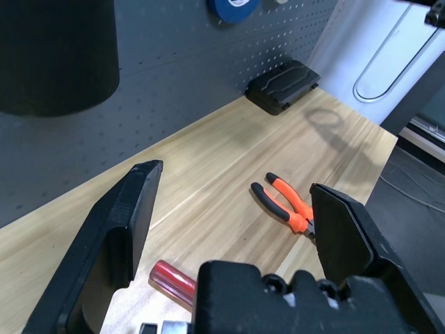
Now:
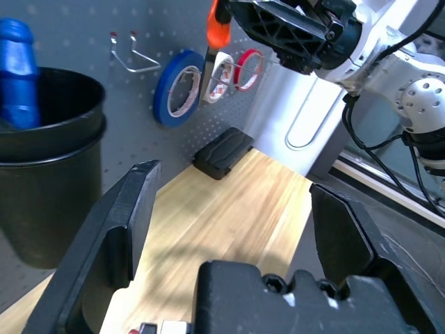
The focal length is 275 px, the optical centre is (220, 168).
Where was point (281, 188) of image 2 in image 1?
[351, 133]
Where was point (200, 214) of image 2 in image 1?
[250, 149]
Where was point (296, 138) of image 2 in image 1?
[367, 88]
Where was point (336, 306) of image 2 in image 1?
on the gripper
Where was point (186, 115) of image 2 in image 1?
[248, 10]
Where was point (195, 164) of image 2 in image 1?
[248, 95]
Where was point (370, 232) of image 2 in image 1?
on the gripper
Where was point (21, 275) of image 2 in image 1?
[36, 175]
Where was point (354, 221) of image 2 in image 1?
on the gripper
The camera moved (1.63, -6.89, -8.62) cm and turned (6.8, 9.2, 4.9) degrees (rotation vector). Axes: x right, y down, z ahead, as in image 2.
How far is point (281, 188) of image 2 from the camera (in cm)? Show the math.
Same point in image 1: (351, 133)
Lens distortion: small
With the camera's turn undone = (351, 133) rotated by (-6.8, -9.2, -4.9) degrees = (297, 158)
Parallax in y = 158 - 188 = -30 px
Pixels from centre = 158 - 168 = -10 px
Depth = (focal length * move down - pixels from centre * move ahead) / parallax = (275 * (-6.89) - (-10) * (-8.62)) / (-30) = (-1894.75 - 86.2) / (-30) = -1980.95 / (-30) = 66.0 cm
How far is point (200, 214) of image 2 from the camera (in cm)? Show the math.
Same point in image 1: (250, 149)
Lens distortion: small
With the camera's turn undone = (250, 149) rotated by (-6.8, -9.2, -4.9) degrees = (205, 181)
Parallax in y = 181 - 214 = -33 px
Pixels from centre = 181 - 168 = 13 px
Depth = (focal length * move down - pixels from centre * move ahead) / parallax = (275 * (-6.89) - 13 * (-8.62)) / (-33) = (-1894.75 - (-112.06)) / (-33) = -1782.69 / (-33) = 54.0 cm
